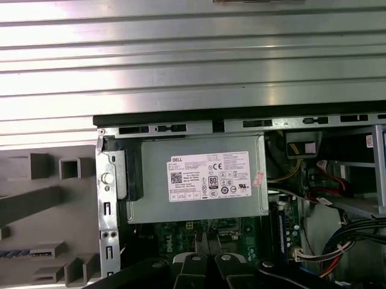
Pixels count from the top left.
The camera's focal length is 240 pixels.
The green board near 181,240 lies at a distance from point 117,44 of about 13 inches.
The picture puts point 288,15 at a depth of 16 inches.
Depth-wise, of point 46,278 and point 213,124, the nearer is point 213,124.
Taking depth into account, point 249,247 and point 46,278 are 12 inches apart.
